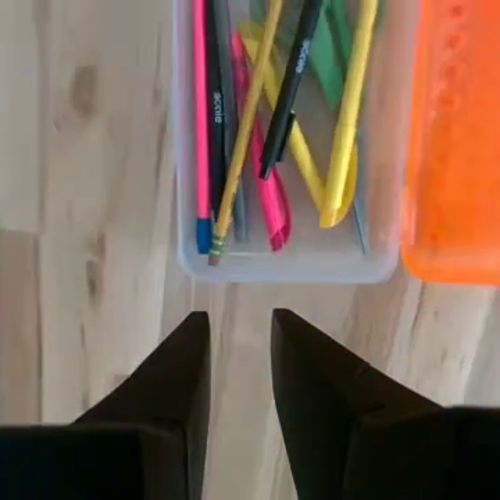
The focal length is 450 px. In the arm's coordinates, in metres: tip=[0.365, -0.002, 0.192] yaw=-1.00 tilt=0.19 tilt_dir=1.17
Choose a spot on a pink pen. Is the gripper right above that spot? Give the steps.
Pink pen: at (271, 188)
Where the gripper would land: (244, 219)
Error right in the image ≈ 0.016 m
Error up in the image ≈ 0.022 m
Image right, in the arm's axes = (cos(yaw), sin(yaw)) = (cos(-1.00), sin(-1.00)) = (0.540, -0.841)
Image up, in the arm's axes = (-sin(yaw), cos(yaw)) = (0.841, 0.540)
Move = error right × image right + error up × image up = 0.016 × (0.540, -0.841) + 0.022 × (0.841, 0.540) = (0.027, -0.002) m
Goal = tip + move = (0.365, -0.002) + (0.027, -0.002) = (0.392, -0.004) m
Length of the move = √(0.027² + (-0.002)²) = 0.027 m
Lined up (within 0.02 m)? 0.027 ≥ 0.02, so no
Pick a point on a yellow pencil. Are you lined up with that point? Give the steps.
Yellow pencil: at (271, 25)
Where the gripper would land: (244, 219)
Error right in the image ≈ 0.013 m
Error up in the image ≈ 0.118 m
Image right, in the arm's axes = (cos(yaw), sin(yaw)) = (cos(-1.00), sin(-1.00)) = (0.540, -0.841)
Image up, in the arm's axes = (-sin(yaw), cos(yaw)) = (0.841, 0.540)
Move = error right × image right + error up × image up = 0.013 × (0.540, -0.841) + 0.118 × (0.841, 0.540) = (0.106, 0.053) m
Goal = tip + move = (0.365, -0.002) + (0.106, 0.053) = (0.471, 0.051) m
Length of the move = √(0.106² + 0.053²) = 0.119 m
Lined up (within 0.02 m)? 0.119 ≥ 0.02, so no
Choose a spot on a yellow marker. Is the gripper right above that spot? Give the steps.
Yellow marker: at (347, 120)
Where the gripper would land: (244, 219)
Error right in the image ≈ 0.061 m
Error up in the image ≈ 0.064 m
Image right, in the arm's axes = (cos(yaw), sin(yaw)) = (cos(-1.00), sin(-1.00)) = (0.540, -0.841)
Image up, in the arm's axes = (-sin(yaw), cos(yaw)) = (0.841, 0.540)
Move = error right × image right + error up × image up = 0.061 × (0.540, -0.841) + 0.064 × (0.841, 0.540) = (0.087, -0.017) m
Goal = tip + move = (0.365, -0.002) + (0.087, -0.017) = (0.452, -0.019) m
Length of the move = √(0.087² + (-0.017)²) = 0.089 m
Lined up (within 0.02 m)? 0.089 ≥ 0.02, so no
